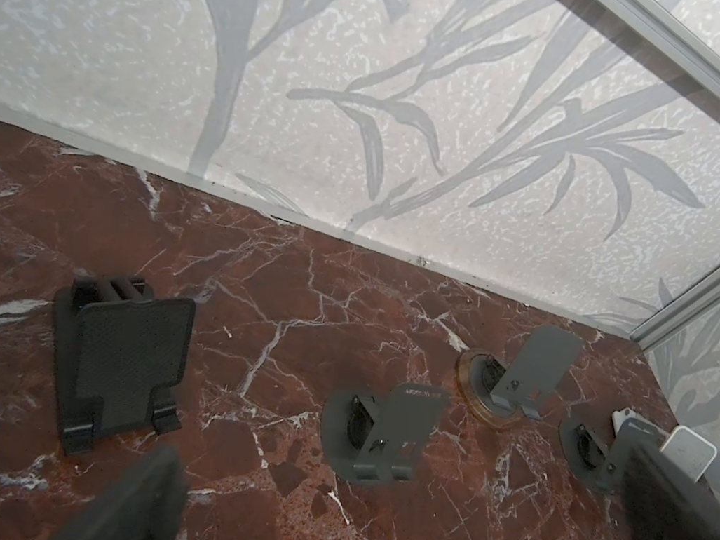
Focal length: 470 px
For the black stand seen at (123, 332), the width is 0.09 m.
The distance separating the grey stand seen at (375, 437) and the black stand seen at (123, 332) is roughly 0.20 m.
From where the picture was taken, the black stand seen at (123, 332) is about 0.30 m away.
